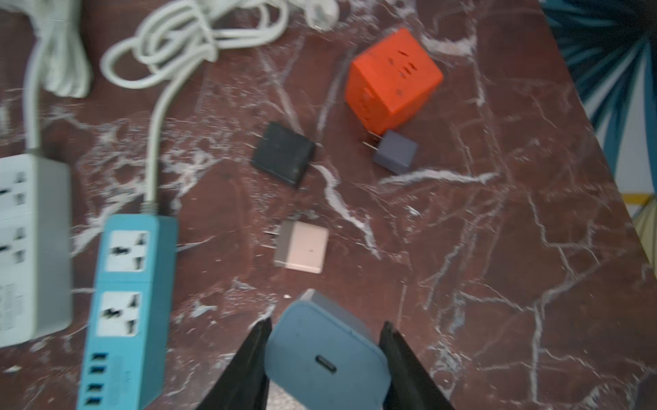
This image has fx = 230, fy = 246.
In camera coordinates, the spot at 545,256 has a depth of 24.0 centimetres.
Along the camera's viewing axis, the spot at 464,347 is 22.6 centimetres out.
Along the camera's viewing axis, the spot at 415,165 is 25.3 centimetres out.
